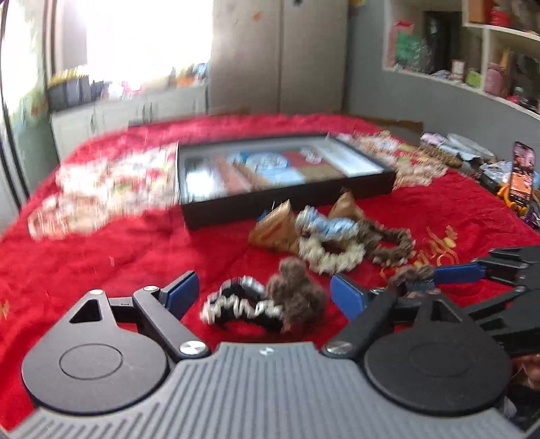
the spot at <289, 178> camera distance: 39.2 cm
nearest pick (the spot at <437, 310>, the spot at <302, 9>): the spot at <437, 310>
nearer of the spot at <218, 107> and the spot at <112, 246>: the spot at <112, 246>
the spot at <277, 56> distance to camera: 133.8 cm
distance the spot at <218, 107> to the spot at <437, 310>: 157.0 cm
